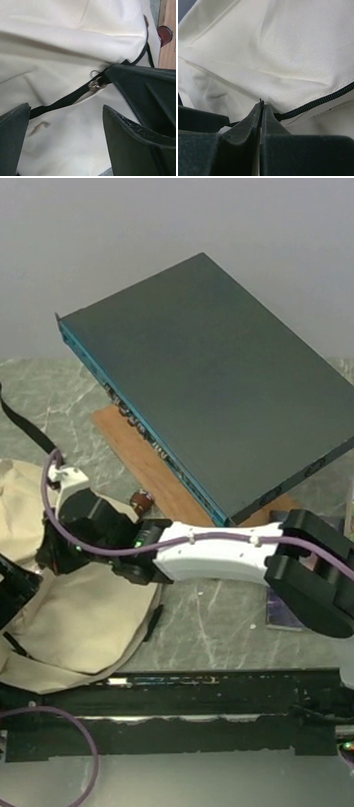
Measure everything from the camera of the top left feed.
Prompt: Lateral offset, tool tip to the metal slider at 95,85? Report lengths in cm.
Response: Right by 3.0 centimeters.

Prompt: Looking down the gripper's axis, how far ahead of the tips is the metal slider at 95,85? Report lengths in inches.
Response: 0.9 inches.

